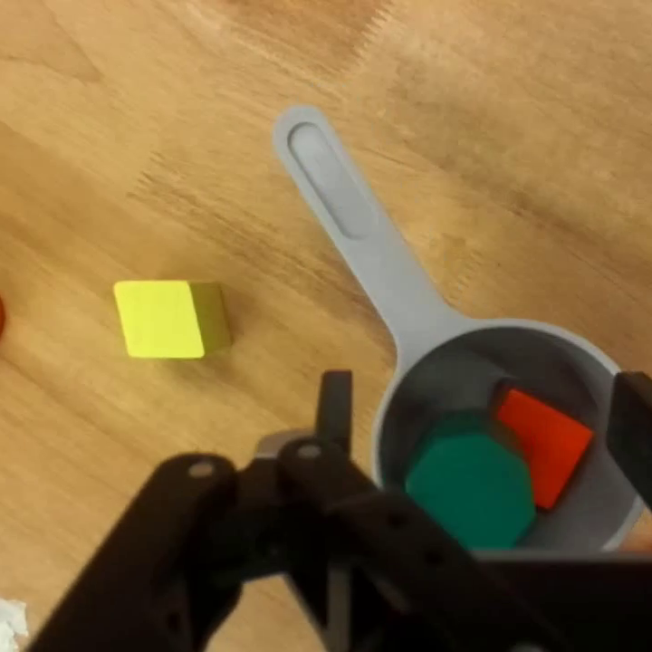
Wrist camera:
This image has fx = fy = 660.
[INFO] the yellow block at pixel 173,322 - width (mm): 38
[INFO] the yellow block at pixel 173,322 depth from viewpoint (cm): 23.9
